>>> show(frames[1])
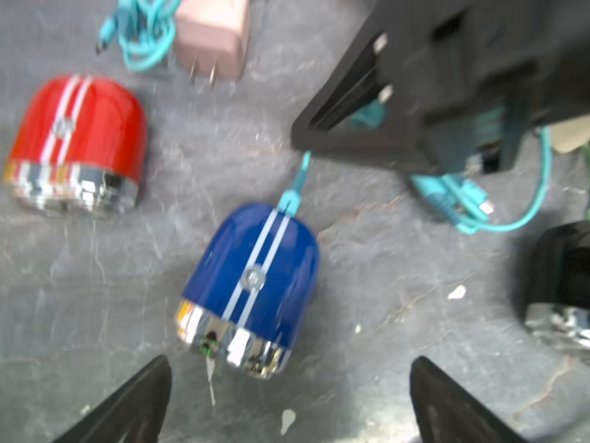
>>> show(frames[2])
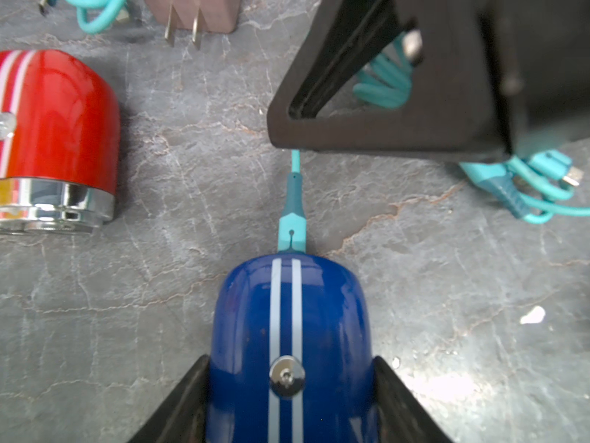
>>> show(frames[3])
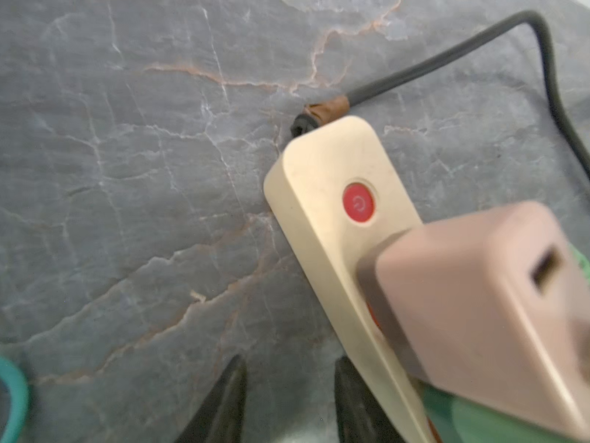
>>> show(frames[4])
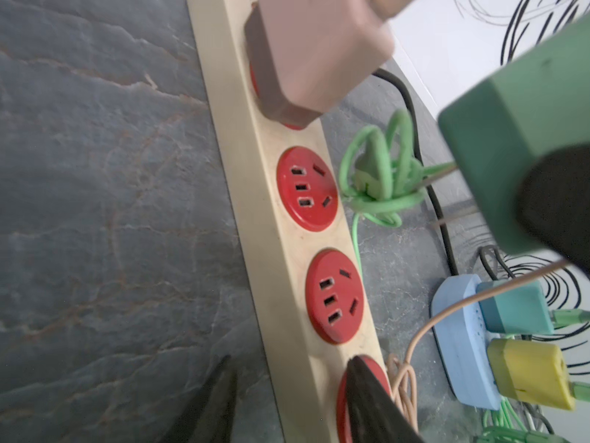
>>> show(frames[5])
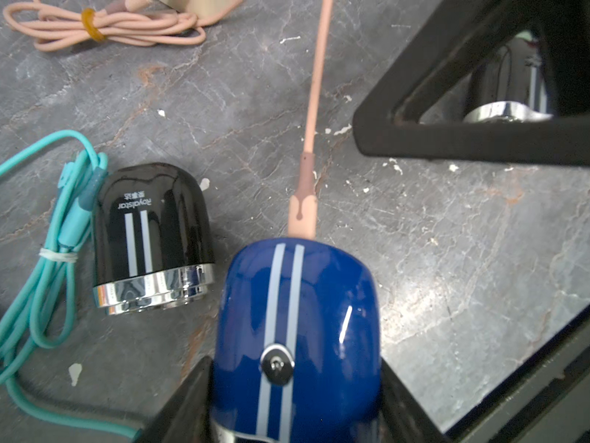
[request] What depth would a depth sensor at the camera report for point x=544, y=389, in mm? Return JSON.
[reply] {"answer_mm": 147}
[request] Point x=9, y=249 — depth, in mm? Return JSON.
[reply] {"answer_mm": 139}
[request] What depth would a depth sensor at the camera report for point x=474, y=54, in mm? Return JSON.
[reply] {"answer_mm": 71}
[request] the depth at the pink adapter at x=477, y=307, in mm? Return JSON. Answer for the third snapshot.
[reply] {"answer_mm": 50}
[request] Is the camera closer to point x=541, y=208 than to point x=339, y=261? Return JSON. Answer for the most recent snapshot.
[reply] {"answer": false}
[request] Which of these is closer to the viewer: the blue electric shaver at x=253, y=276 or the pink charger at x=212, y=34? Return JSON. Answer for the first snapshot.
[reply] {"answer": "blue electric shaver"}
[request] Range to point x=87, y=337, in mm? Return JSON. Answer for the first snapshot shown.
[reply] {"answer_mm": 124}
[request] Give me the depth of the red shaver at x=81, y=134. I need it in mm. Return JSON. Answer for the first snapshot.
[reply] {"answer_mm": 118}
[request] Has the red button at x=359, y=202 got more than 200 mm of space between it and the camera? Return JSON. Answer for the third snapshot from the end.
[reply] {"answer": false}
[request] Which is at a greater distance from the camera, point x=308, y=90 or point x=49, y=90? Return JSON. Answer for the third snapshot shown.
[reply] {"answer": "point x=308, y=90"}
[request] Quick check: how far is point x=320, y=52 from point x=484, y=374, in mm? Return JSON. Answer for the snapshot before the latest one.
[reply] {"answer_mm": 262}
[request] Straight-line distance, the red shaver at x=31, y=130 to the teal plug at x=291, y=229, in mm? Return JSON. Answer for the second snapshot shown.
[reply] {"answer_mm": 102}
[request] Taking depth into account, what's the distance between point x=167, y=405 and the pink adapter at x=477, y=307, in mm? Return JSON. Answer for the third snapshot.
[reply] {"answer_mm": 101}
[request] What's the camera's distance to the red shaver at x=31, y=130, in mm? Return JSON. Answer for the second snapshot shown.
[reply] {"answer_mm": 89}
